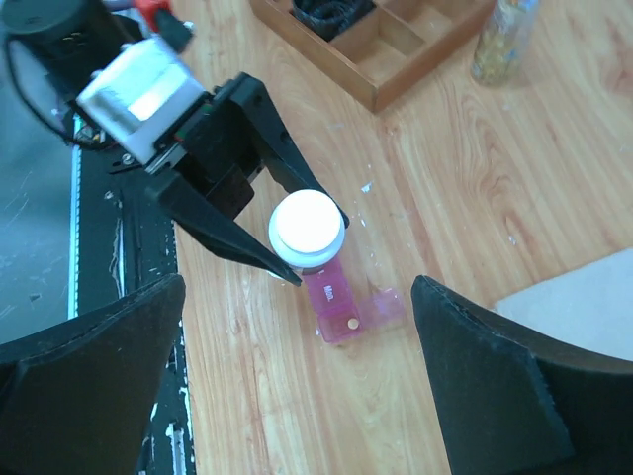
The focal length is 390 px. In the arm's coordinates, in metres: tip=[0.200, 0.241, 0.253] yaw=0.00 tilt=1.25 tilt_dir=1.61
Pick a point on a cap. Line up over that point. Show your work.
Cap: at (307, 227)
Where the gripper would land: (335, 347)
Offset right in the image ≈ -0.004 m
Offset up in the image ≈ 0.051 m
Image right, in the arm's axes = (cos(yaw), sin(yaw)) = (cos(0.00), sin(0.00)) = (1.000, 0.000)
Image up, in the arm's axes = (-sin(yaw), cos(yaw)) = (0.000, 1.000)
Move = offset right × image right + offset up × image up = -0.004 × (1.000, 0.000) + 0.051 × (0.000, 1.000) = (-0.004, 0.051) m
New position = tip + move = (0.200, 0.241) + (-0.004, 0.051) = (0.196, 0.292) m
Length of the move = √((-0.004)² + 0.051²) = 0.051 m
Lined up already (within 0.02 m)? 0.051 ≥ 0.02, so no
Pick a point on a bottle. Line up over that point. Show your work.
Bottle: at (504, 39)
Where the gripper would land: (335, 347)
Offset right in the image ≈ 0.190 m
Offset up in the image ≈ 0.302 m
Image right, in the arm's axes = (cos(yaw), sin(yaw)) = (cos(0.00), sin(0.00)) = (1.000, 0.000)
Image up, in the arm's axes = (-sin(yaw), cos(yaw)) = (0.000, 1.000)
Move = offset right × image right + offset up × image up = 0.190 × (1.000, 0.000) + 0.302 × (0.000, 1.000) = (0.190, 0.302) m
New position = tip + move = (0.200, 0.241) + (0.190, 0.302) = (0.390, 0.543) m
Length of the move = √(0.190² + 0.302²) = 0.357 m
Lined up already (within 0.02 m)? 0.357 ≥ 0.02, so no
